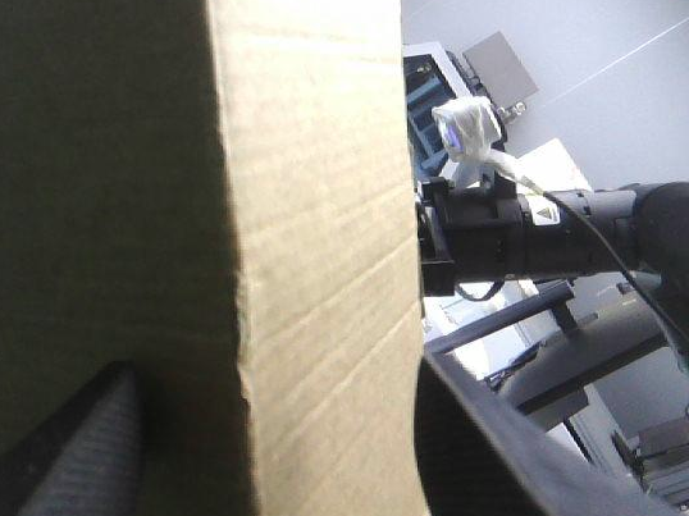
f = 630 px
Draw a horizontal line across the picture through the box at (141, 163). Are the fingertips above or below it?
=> Below.
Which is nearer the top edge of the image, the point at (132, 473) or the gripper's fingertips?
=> The gripper's fingertips.
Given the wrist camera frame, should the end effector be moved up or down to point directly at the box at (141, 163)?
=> Up.
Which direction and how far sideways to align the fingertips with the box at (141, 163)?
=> 2.4cm to the left.
